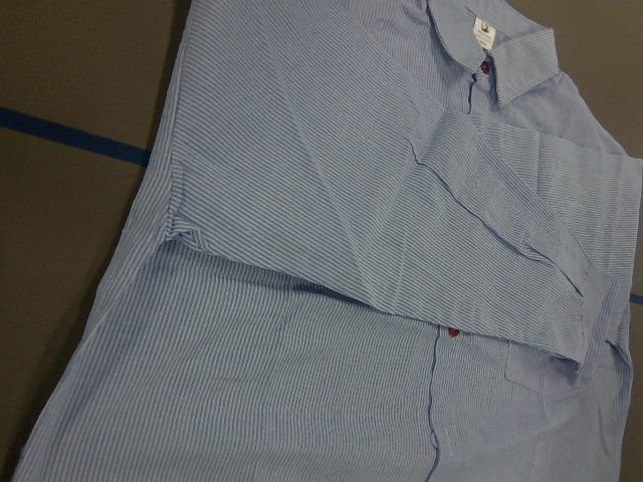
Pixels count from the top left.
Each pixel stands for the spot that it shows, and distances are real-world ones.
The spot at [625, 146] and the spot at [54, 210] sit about twenty-three inches from each other.
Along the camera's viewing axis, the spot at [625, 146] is twenty-two inches out.
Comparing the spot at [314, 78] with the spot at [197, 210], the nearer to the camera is the spot at [197, 210].
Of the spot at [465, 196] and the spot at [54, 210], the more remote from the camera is the spot at [465, 196].
